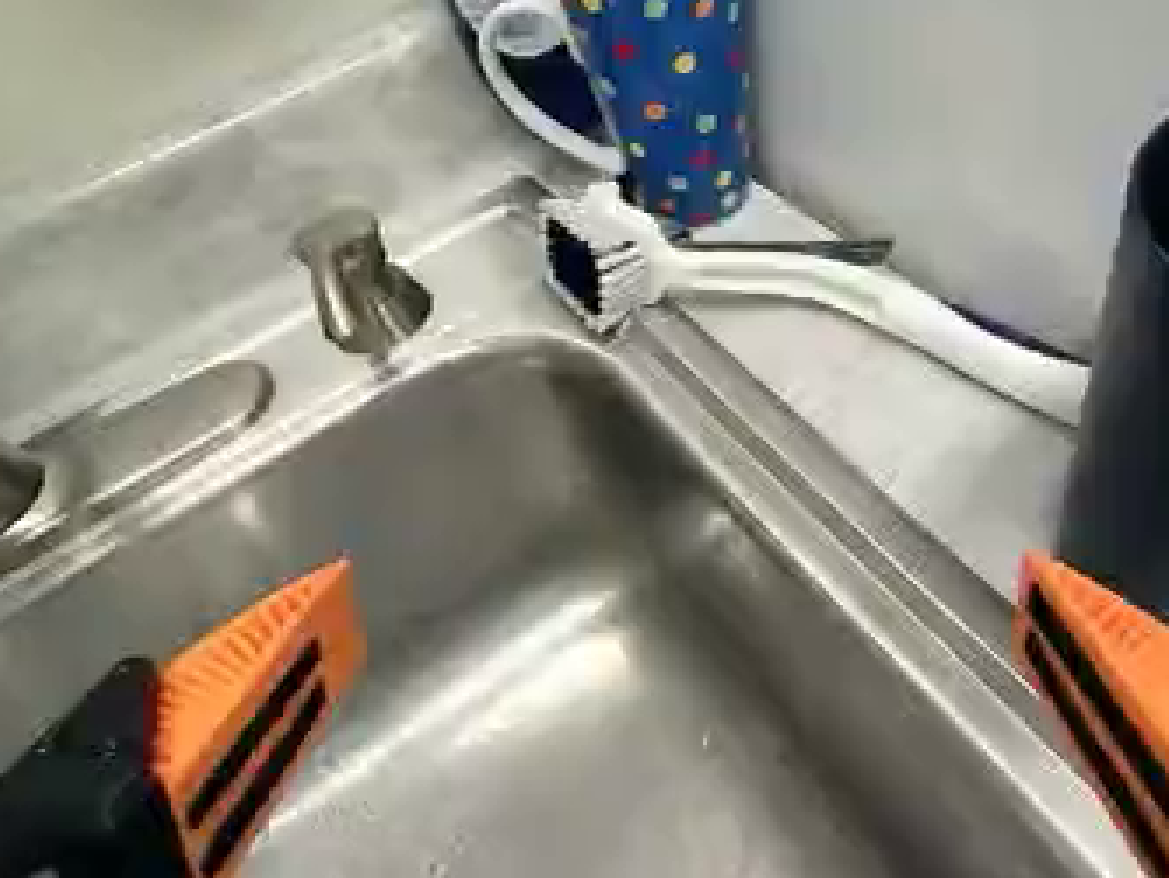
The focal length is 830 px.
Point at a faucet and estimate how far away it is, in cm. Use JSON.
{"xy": [372, 302], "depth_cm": 41.8}
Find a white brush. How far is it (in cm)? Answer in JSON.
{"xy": [614, 264], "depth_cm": 37.3}
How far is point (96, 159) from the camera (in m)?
0.411
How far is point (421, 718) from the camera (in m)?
0.492
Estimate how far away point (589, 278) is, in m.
0.381
